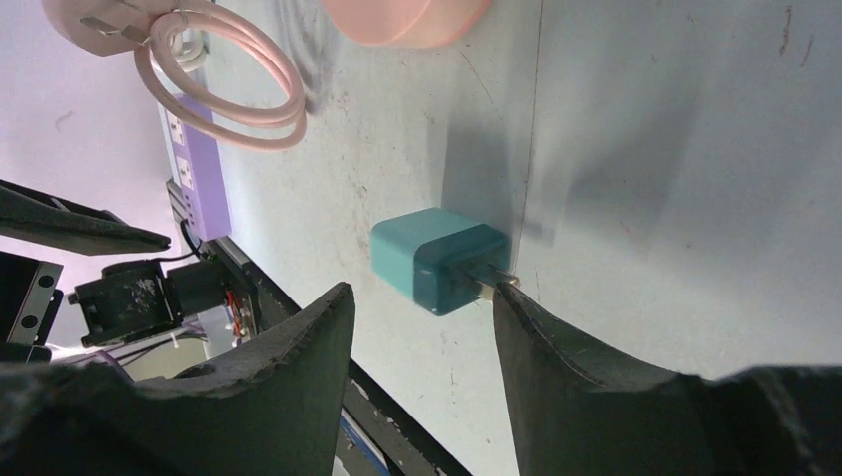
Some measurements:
How much space is there between your fingertips and the blue cube socket @ x=437, y=250?
A) 0.080 m
B) 0.038 m
C) 0.018 m
-> C) 0.018 m
